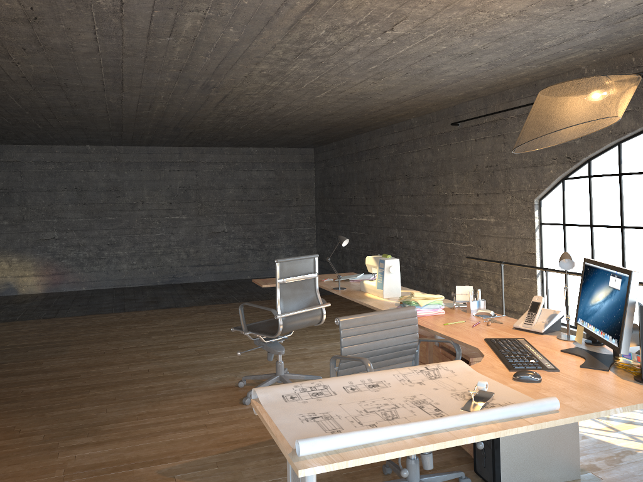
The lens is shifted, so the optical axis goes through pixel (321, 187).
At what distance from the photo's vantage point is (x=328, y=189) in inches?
421

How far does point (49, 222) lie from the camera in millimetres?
9777

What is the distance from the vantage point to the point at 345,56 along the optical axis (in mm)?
4259

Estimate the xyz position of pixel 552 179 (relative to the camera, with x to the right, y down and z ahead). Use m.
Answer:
(2.14, -0.07, 5.14)

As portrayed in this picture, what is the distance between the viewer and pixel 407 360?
2843mm

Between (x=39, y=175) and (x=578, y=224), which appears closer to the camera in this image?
(x=578, y=224)

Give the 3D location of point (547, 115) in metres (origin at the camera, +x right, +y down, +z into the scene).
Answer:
(0.91, -0.29, 2.22)

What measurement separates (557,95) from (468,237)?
4.38 m

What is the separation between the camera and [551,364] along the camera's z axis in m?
2.18

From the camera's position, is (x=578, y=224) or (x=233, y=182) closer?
(x=578, y=224)

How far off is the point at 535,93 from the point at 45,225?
8361mm

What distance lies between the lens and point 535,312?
2.78 m

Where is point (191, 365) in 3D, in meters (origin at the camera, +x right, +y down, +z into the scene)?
(-1.13, 1.56, 4.85)

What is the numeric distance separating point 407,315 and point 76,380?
10.2ft

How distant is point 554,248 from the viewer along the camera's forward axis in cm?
2741

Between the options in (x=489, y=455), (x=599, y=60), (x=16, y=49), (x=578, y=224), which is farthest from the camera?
(x=578, y=224)

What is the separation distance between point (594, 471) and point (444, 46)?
2794 mm

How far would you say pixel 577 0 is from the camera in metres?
3.15

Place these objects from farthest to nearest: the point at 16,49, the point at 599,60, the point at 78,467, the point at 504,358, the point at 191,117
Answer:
the point at 191,117, the point at 599,60, the point at 16,49, the point at 78,467, the point at 504,358

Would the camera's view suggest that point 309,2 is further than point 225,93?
No

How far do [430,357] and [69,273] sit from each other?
27.2ft

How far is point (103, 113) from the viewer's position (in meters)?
6.57

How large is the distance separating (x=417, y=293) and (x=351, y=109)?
12.6 feet
